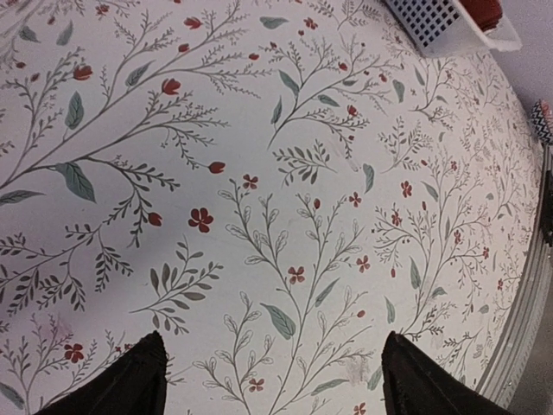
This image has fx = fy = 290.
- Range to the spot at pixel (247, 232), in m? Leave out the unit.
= 0.204
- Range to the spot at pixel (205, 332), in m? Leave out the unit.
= 0.179
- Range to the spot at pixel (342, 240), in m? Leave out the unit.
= 0.231
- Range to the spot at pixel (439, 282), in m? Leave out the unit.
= 0.266
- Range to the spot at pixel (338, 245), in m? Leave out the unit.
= 0.229
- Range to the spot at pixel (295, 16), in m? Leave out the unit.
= 0.269
